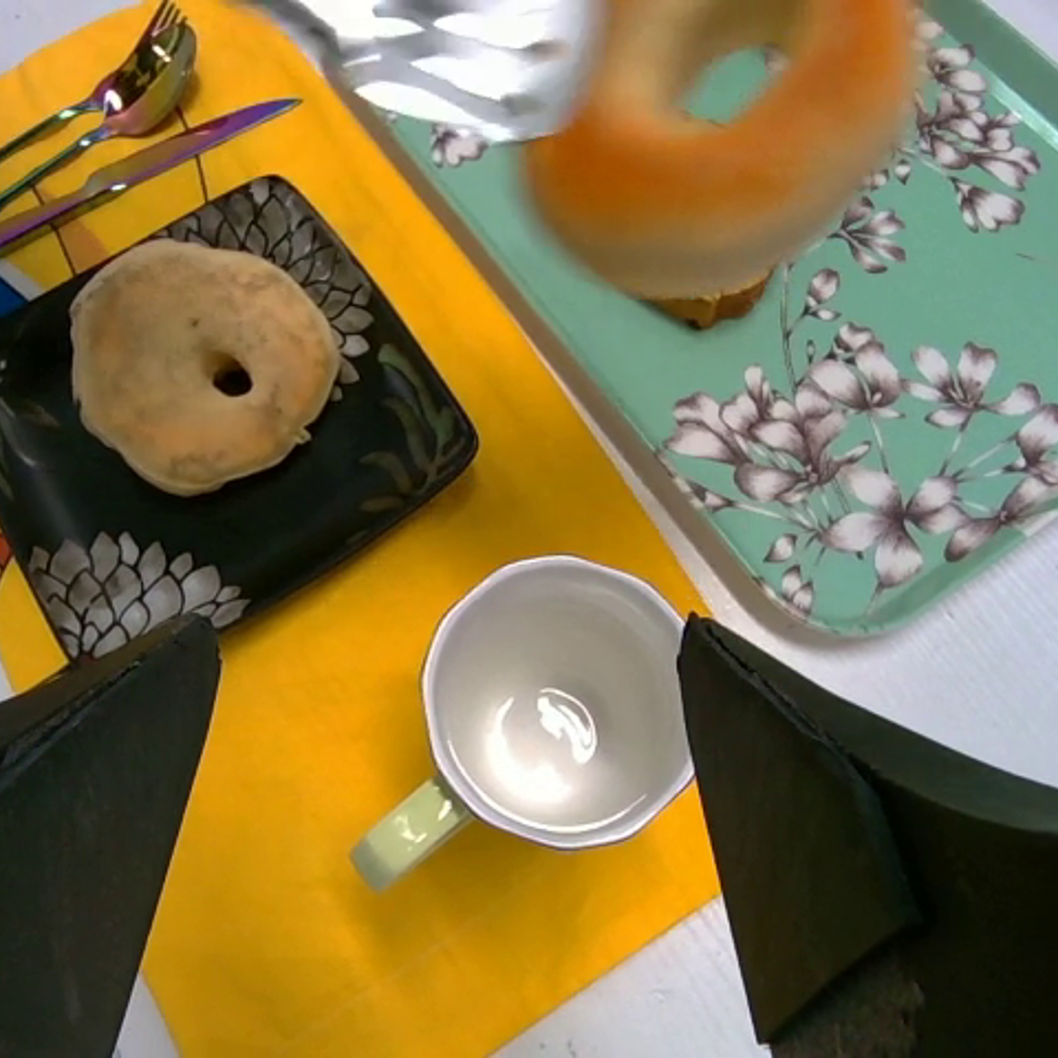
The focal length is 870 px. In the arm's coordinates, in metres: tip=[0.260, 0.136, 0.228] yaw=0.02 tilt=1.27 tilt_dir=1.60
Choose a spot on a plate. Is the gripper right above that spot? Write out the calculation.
Plate: at (117, 556)
Going straight down, the gripper lands at: (466, 744)
Offset right in the image ≈ -0.156 m
Offset up in the image ≈ 0.091 m
Image right, in the arm's axes = (cos(yaw), sin(yaw)) = (cos(0.02), sin(0.02)) = (1.000, 0.020)
Image up, in the arm's axes = (-sin(yaw), cos(yaw)) = (-0.020, 1.000)
Move = offset right × image right + offset up × image up = -0.156 × (1.000, 0.020) + 0.091 × (-0.020, 1.000) = (-0.158, 0.088) m
Target = tip + move = (0.260, 0.136) + (-0.158, 0.088) = (0.102, 0.224) m
Distance to move = √((-0.158)² + 0.088²) = 0.181 m
Lined up (within 0.02 m)? 0.181 ≥ 0.02, so no
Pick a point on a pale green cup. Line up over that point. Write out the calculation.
Pale green cup: at (554, 715)
Going straight down, the gripper lands at: (466, 744)
Offset right in the image ≈ 0.031 m
Offset up in the image ≈ 0.023 m
Image right, in the arm's axes = (cos(yaw), sin(yaw)) = (cos(0.02), sin(0.02)) = (1.000, 0.020)
Image up, in the arm's axes = (-sin(yaw), cos(yaw)) = (-0.020, 1.000)
Move = offset right × image right + offset up × image up = 0.031 × (1.000, 0.020) + 0.023 × (-0.020, 1.000) = (0.031, 0.024) m
Target = tip + move = (0.260, 0.136) + (0.031, 0.024) = (0.291, 0.160) m
Distance to move = √(0.031² + 0.024²) = 0.039 m
Lined up before moving (within 0.02 m)? 0.039 ≥ 0.02, so no
